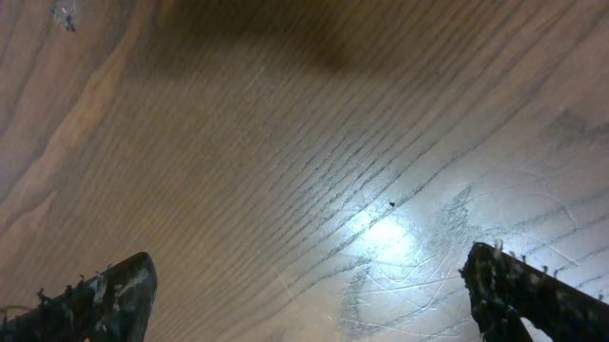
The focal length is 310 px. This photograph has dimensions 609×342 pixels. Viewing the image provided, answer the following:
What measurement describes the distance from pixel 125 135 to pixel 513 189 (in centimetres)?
22.5

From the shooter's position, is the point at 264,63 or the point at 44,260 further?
the point at 44,260

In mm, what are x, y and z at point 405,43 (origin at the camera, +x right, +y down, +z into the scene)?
(51, -62, 150)

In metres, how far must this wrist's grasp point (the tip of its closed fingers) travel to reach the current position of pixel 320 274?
0.109

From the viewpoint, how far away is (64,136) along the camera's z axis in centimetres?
19.2

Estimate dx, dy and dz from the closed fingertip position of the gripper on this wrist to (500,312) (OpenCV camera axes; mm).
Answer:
(52, 2, -15)

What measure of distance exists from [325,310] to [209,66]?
169 millimetres

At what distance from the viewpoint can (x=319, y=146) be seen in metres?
0.173

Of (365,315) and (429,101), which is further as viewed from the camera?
(365,315)

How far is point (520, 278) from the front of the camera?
75 millimetres

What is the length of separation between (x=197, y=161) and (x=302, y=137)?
0.066m

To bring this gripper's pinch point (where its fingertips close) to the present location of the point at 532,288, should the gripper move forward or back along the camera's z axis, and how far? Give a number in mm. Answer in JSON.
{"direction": "back", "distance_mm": 24}

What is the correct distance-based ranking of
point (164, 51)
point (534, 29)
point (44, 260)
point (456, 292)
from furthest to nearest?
point (44, 260), point (456, 292), point (164, 51), point (534, 29)

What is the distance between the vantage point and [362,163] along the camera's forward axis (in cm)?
17.2

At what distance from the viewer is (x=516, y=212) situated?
0.169 m

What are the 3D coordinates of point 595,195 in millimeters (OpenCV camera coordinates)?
(154, 13, 160)

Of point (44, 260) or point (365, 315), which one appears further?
point (44, 260)

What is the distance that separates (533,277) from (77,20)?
23.0cm

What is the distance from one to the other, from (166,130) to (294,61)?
86 millimetres

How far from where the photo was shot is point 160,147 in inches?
7.32

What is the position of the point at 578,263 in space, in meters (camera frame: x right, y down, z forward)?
(0.156, 0.053, 0.173)

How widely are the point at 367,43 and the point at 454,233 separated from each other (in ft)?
0.382

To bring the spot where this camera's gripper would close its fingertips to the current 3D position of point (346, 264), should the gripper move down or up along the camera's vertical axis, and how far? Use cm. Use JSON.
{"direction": "down", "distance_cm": 2.5}

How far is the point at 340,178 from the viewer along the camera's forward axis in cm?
17.6

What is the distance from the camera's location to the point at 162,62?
0.556 ft

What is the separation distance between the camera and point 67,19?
0.169 m

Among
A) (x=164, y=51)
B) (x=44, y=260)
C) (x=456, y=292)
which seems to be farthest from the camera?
(x=44, y=260)
